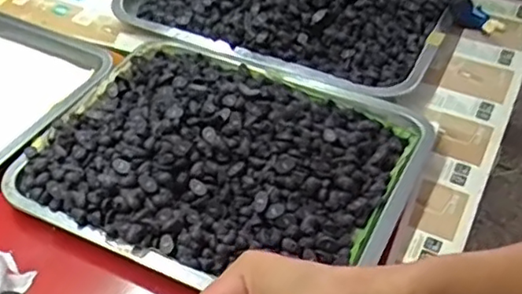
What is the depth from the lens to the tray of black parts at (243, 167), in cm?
53.4
